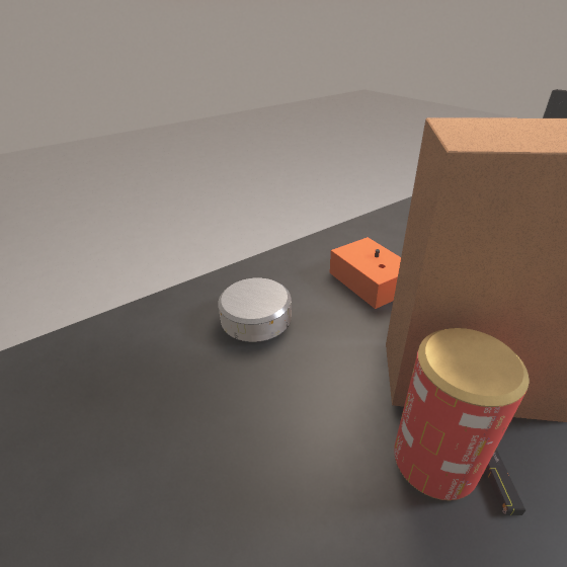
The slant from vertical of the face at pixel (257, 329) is 0 deg.
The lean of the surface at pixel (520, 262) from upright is 0 deg.
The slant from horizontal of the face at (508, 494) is 1 deg.
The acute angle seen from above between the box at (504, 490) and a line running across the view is 90 deg.
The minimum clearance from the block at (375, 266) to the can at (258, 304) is 9.1 centimeters.
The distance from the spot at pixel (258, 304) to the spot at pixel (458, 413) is 25.0 centimeters.
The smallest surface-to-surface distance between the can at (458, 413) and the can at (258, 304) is 16.5 centimeters.
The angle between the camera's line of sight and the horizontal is 36 deg.
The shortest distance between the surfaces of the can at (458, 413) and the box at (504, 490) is 0.4 centimeters.
